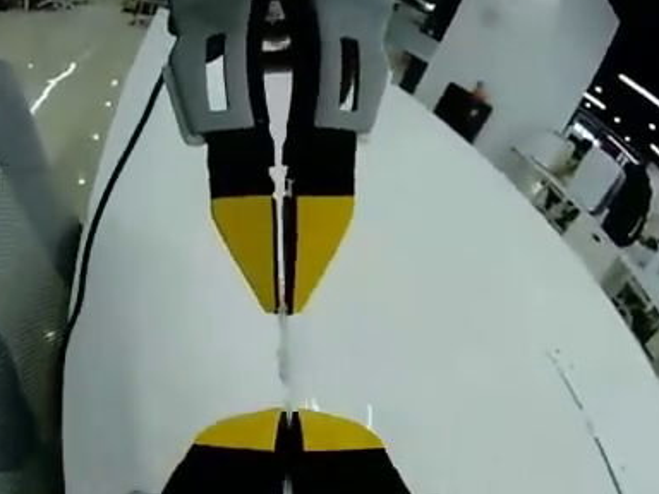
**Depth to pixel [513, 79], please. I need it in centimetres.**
195.2 cm

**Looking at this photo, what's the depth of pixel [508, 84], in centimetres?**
198.4 cm

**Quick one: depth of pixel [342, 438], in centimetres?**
9.3 cm

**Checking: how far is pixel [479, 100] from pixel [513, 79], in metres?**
0.286 m

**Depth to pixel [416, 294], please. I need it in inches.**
15.3 in

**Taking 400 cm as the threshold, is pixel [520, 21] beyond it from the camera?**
No

